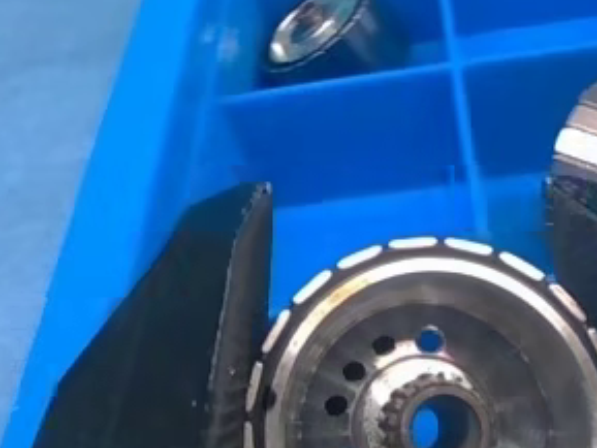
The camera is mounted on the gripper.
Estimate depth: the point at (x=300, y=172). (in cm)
19 cm
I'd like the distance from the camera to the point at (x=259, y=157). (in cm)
19 cm
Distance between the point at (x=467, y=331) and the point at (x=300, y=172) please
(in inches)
4 in
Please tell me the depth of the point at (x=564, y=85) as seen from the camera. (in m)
0.17 m
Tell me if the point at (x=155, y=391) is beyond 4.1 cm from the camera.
yes
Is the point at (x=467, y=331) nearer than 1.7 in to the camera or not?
no
